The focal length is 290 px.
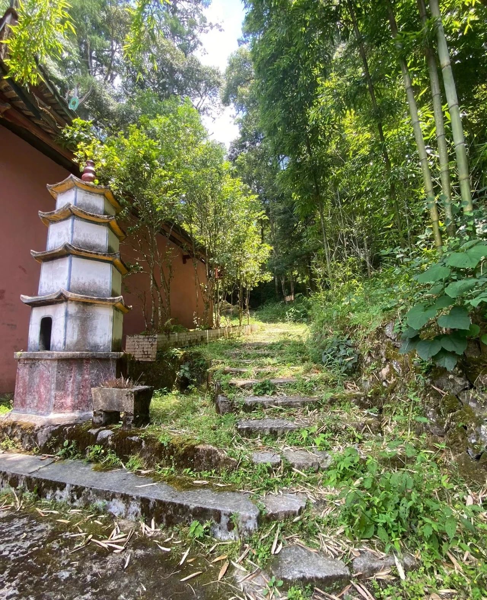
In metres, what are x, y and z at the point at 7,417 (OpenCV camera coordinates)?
(-2.40, 1.19, 2.93)

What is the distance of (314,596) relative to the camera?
1222 millimetres

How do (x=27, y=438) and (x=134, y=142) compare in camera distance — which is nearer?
(x=27, y=438)

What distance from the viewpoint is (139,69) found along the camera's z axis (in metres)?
4.05

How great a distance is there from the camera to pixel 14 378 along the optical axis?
4.36m

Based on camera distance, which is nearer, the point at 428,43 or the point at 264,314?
the point at 428,43

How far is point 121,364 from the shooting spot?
318 cm

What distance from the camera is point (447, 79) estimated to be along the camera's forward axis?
6.33 ft

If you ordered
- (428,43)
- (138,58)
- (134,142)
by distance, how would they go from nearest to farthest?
1. (428,43)
2. (138,58)
3. (134,142)

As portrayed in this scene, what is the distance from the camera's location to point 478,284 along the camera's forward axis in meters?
1.58

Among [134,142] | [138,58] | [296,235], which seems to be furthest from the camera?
[296,235]

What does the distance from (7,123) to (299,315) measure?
8258 millimetres

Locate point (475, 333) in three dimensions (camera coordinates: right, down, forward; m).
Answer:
(1.30, 0.19, 1.63)

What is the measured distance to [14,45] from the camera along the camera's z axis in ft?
9.71

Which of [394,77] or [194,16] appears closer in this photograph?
[394,77]

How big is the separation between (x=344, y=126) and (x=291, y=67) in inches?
45.0

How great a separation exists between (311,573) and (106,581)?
0.94 metres

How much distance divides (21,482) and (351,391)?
2.72 metres

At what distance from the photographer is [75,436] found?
2.49 meters

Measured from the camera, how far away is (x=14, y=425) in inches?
109

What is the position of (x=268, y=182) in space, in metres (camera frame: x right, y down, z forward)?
(1.10, -5.30, 13.03)

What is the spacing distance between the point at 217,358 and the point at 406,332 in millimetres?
2604

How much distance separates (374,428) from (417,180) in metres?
2.44
